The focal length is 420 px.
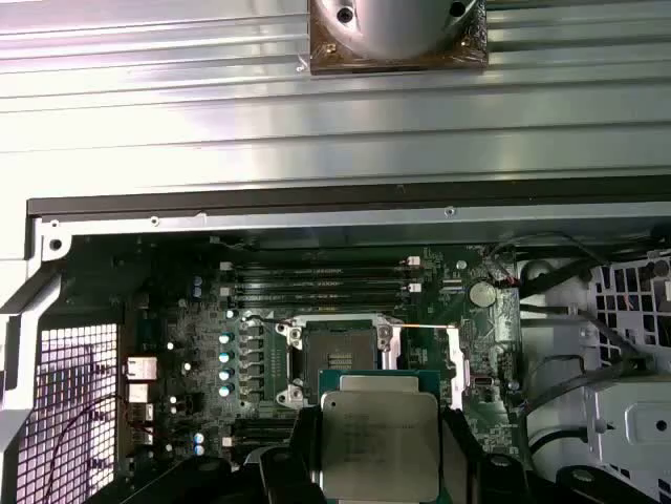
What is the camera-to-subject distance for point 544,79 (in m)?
0.364

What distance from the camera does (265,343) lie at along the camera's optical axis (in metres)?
0.334

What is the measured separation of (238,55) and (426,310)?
289 mm

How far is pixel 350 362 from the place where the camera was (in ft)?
1.069

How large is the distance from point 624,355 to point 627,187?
6.14 inches

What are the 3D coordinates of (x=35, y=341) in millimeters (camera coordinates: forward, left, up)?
(210, 153, -42)

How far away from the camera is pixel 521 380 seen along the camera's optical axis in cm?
32.0

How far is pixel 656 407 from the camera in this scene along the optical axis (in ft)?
0.777

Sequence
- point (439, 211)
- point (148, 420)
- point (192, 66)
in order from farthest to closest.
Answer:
point (192, 66)
point (148, 420)
point (439, 211)

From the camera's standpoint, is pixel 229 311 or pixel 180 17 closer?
pixel 229 311

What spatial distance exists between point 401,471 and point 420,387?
0.097 feet

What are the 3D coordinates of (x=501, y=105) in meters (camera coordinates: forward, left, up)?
(0.365, -0.149, 0.136)

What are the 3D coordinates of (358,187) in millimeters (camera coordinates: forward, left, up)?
(190, -11, 33)

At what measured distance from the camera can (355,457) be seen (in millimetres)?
147

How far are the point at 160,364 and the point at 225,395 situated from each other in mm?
56

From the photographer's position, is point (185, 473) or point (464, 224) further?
point (464, 224)

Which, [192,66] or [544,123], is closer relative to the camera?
[544,123]

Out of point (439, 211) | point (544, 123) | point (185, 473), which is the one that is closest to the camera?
point (185, 473)

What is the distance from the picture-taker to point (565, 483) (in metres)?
0.099

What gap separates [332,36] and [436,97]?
0.107m

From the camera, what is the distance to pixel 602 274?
321 millimetres

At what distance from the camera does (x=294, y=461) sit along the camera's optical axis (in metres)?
0.104

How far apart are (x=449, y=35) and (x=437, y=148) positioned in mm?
95
